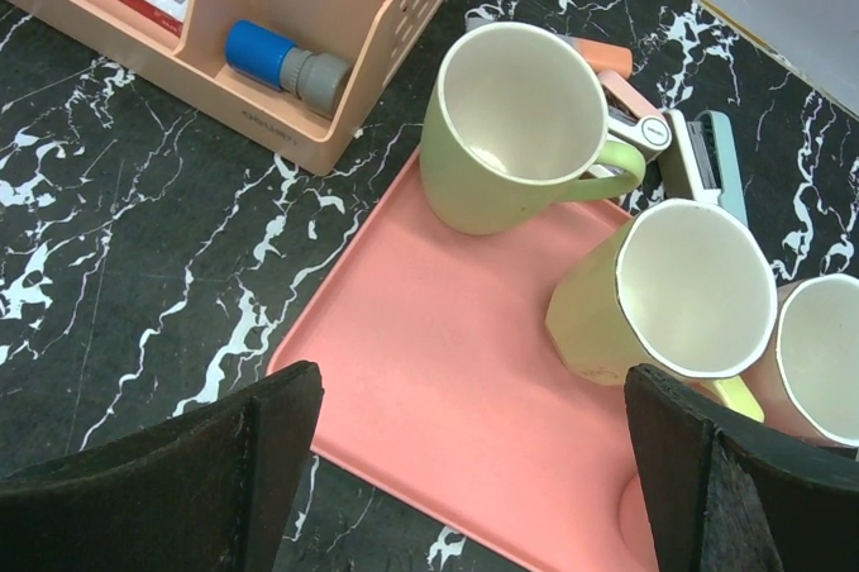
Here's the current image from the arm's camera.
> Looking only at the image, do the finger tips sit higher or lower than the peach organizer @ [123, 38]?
Lower.
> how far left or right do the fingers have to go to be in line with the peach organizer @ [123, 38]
6.9 inches to the left.
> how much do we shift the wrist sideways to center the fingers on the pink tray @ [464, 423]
0.4 inches to the left.
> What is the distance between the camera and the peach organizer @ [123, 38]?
10.6 inches.
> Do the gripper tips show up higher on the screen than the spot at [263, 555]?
Yes.
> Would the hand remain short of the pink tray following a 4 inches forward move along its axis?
No.
